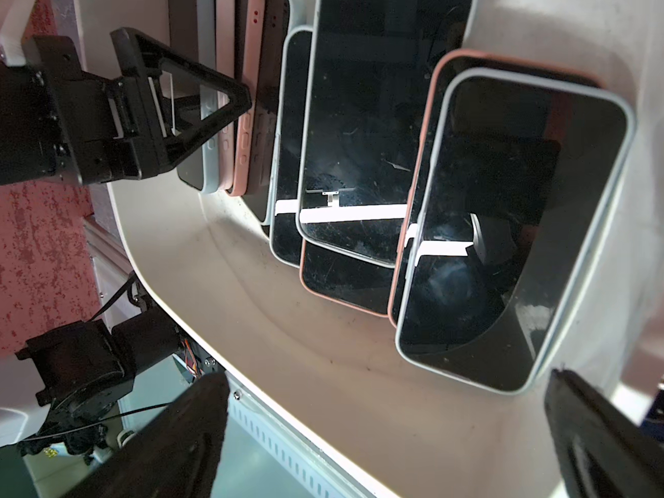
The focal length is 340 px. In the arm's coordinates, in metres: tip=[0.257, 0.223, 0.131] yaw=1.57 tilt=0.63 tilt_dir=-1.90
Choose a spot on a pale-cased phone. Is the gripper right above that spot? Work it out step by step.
Pale-cased phone: at (512, 228)
Where the gripper would land: (491, 266)
Error right in the image ≈ 0.008 m
Error up in the image ≈ 0.020 m
Image right, in the arm's axes = (cos(yaw), sin(yaw)) = (cos(1.57), sin(1.57)) = (0.001, 1.000)
Image up, in the arm's axes = (-sin(yaw), cos(yaw)) = (-1.000, 0.001)
Move = error right · image right + error up · image up = 0.008 · (0.001, 1.000) + 0.020 · (-1.000, 0.001) = (-0.020, 0.008) m
Target = tip + move = (0.257, 0.223) + (-0.020, 0.008) = (0.237, 0.231) m
Distance to move = √((-0.020)² + 0.008²) = 0.022 m
Lined up (within 0.02 m)? 0.022 ≥ 0.02, so no
